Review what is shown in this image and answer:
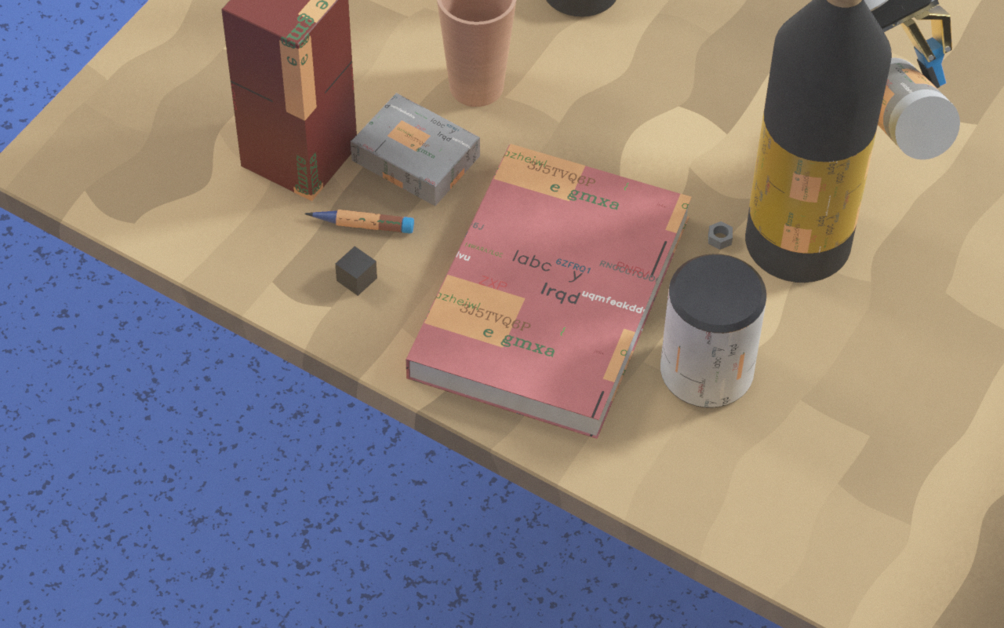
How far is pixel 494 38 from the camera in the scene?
1974 millimetres

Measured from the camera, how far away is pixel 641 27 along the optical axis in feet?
6.911

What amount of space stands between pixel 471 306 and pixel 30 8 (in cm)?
130.5

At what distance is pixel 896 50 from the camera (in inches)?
82.41

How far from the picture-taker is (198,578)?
8.304ft

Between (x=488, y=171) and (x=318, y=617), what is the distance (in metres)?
0.686

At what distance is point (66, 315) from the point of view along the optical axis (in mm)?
2729

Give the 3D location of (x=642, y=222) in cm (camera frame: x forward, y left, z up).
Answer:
(194.4, -11.4, 7.4)

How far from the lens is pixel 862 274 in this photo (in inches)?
76.78

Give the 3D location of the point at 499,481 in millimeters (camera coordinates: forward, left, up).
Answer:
(2605, 3, -183)

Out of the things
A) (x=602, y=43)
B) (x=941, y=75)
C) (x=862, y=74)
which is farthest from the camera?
(x=602, y=43)

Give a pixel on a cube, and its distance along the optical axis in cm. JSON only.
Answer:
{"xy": [356, 271], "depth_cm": 191.8}

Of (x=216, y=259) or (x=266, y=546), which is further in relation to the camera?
(x=266, y=546)

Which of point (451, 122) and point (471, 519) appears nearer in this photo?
point (451, 122)

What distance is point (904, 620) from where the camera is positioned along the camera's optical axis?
1.765 m

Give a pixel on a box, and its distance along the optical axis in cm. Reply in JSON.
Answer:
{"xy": [415, 149], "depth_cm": 198.8}

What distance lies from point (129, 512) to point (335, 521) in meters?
0.222

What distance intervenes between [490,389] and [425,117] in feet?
0.905

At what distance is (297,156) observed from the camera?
1949 millimetres
